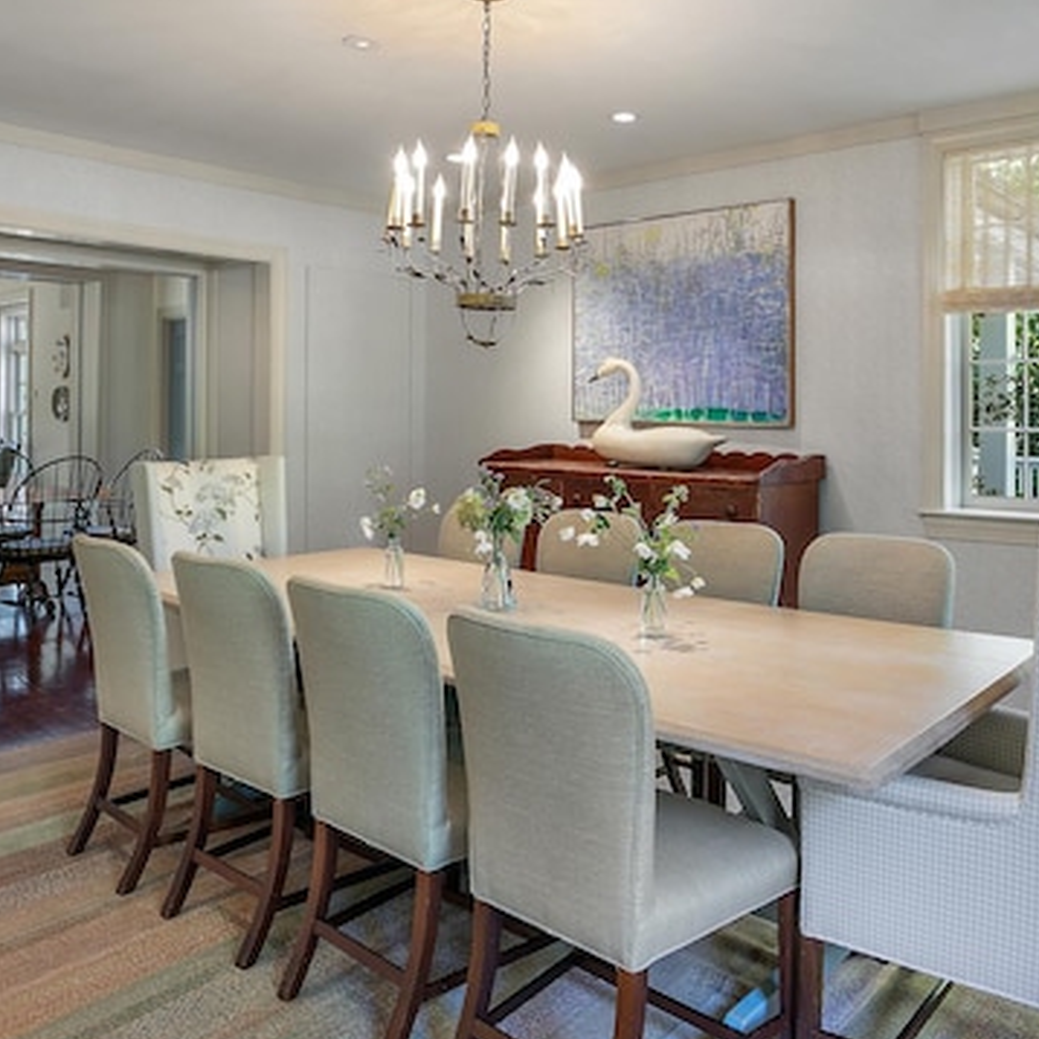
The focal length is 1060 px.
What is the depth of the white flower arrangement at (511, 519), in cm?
279.7
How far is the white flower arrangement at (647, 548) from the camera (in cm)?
250.8
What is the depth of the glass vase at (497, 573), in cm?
288.9
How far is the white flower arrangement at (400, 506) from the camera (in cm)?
321.9
